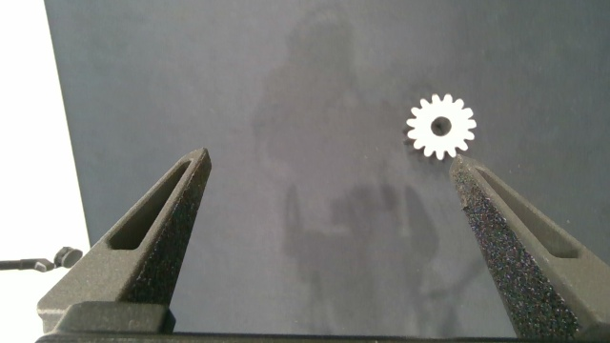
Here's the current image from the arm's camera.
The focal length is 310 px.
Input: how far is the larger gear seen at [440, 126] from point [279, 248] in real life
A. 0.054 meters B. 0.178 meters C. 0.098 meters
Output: B
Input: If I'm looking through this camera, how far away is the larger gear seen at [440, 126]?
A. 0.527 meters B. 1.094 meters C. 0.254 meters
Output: C
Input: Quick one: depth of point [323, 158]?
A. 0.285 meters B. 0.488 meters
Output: A
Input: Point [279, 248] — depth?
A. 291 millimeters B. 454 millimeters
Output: A
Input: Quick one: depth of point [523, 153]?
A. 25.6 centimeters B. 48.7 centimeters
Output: A
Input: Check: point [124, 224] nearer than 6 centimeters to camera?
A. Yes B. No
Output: B
